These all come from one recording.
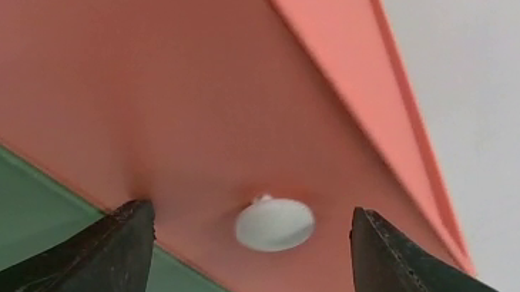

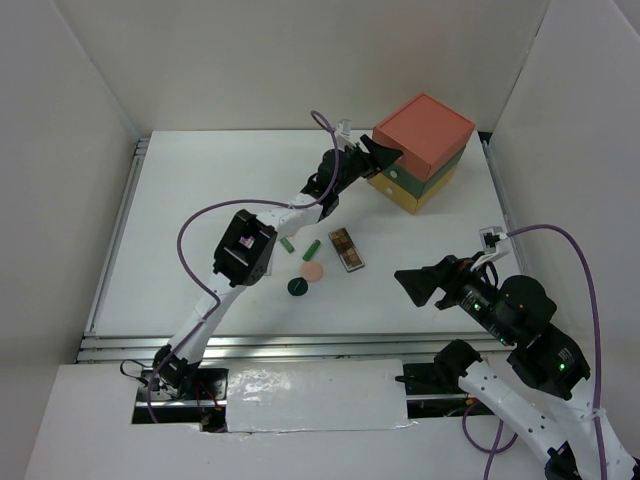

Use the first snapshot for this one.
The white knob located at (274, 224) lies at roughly 0.153 metres from the camera.
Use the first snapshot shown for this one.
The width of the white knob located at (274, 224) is 0.022 metres.
